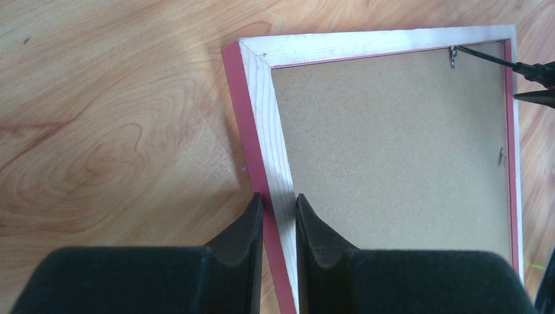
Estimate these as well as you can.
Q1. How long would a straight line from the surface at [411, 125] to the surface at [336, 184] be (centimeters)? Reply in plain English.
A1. Going straight from the surface at [411, 125] to the surface at [336, 184] covers 9.1 centimeters.

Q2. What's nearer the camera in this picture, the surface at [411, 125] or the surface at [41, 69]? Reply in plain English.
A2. Of the surface at [411, 125] and the surface at [41, 69], the camera is closer to the surface at [41, 69].

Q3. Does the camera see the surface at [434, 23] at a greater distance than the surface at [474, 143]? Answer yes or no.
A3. No.

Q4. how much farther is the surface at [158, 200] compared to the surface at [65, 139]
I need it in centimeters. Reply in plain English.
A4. The offset in depth of the surface at [158, 200] relative to the surface at [65, 139] is 2.0 centimeters.

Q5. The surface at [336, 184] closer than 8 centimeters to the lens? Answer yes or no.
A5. No.

